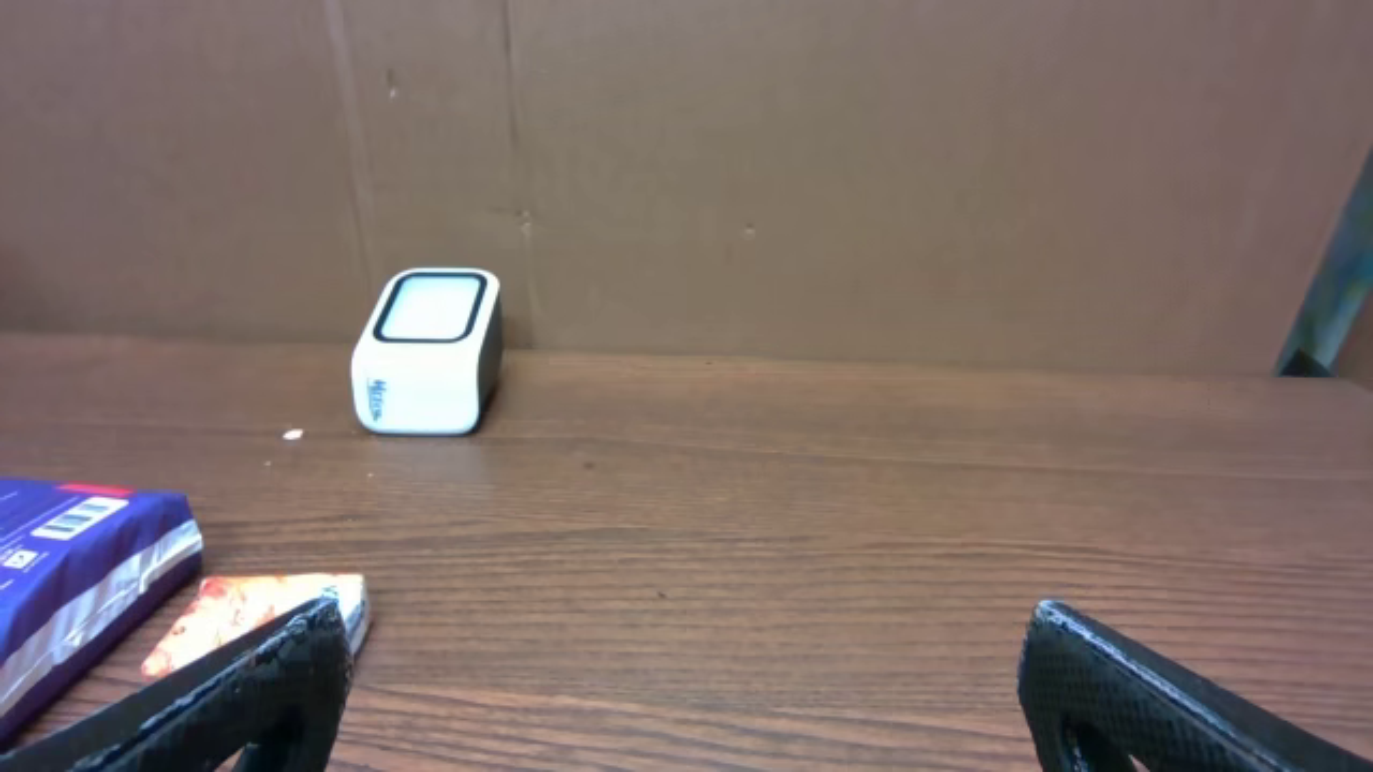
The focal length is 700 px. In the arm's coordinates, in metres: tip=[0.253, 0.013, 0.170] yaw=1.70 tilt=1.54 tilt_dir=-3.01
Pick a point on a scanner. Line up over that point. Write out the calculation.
Scanner: pixel (425, 350)
Going straight down, the gripper lands: below the picture
Error right in the picture ≈ -0.180 m
Error up in the picture ≈ 0.377 m
Picture right, in the arm's axes = (cos(yaw), sin(yaw)) = (cos(1.70), sin(1.70)) = (-0.129, 0.992)
Picture up, in the arm's axes = (-sin(yaw), cos(yaw)) = (-0.992, -0.129)
Move = error right * picture right + error up * picture up = -0.180 * (-0.129, 0.992) + 0.377 * (-0.992, -0.129) = (-0.351, -0.227) m
Goal = tip + move = (0.253, 0.013) + (-0.351, -0.227) = (-0.098, -0.214) m
Distance to move = sqrt((-0.351)^2 + (-0.227)^2) = 0.418 m
Lined up before moving (within 0.02 m)? 0.418 >= 0.02, so no
